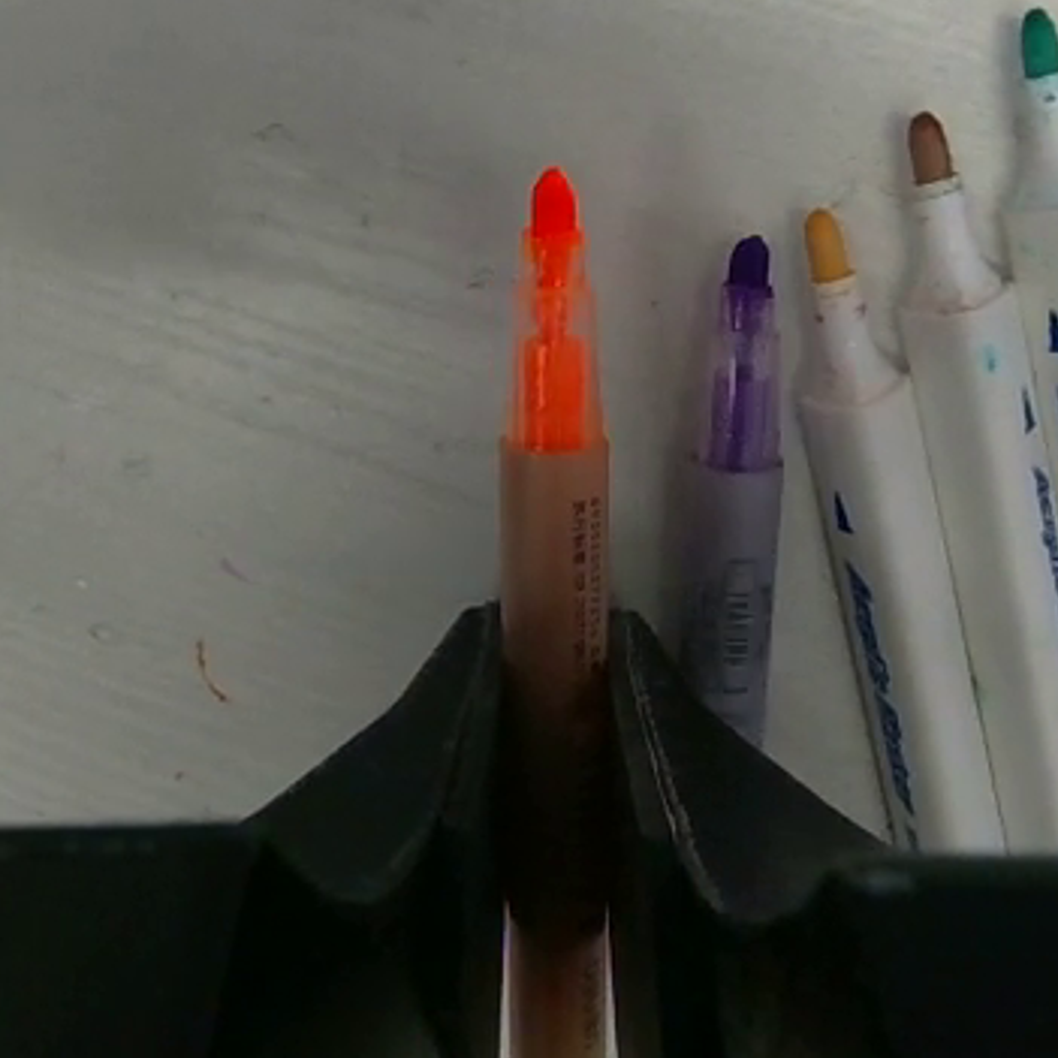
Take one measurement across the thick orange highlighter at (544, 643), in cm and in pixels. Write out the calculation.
Physical size ≈ 1.0 cm
Opposite edges: (504, 643), (604, 643)
Apparent size = 604 - 504 = 100 px
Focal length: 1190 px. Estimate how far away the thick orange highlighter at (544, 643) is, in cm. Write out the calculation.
Distance = focal length × physical size / apparent size = 1190 × 1.0 / 100 = 11.9 cm
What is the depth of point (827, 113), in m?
0.129
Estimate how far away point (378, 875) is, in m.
0.072
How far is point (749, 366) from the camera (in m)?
0.136
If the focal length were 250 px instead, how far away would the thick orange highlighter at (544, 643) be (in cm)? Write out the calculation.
Distance = focal length × physical size / apparent size = 250 × 1.0 / 100 = 2.5 cm
